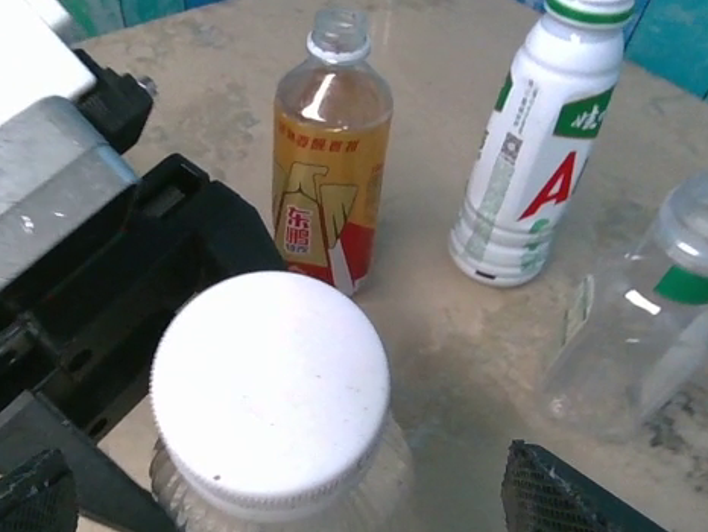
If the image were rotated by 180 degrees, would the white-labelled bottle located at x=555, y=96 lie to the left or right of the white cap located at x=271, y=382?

left

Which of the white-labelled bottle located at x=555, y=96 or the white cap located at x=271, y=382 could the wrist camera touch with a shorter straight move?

the white cap

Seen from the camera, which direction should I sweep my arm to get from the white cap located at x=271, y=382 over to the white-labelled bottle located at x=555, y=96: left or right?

right

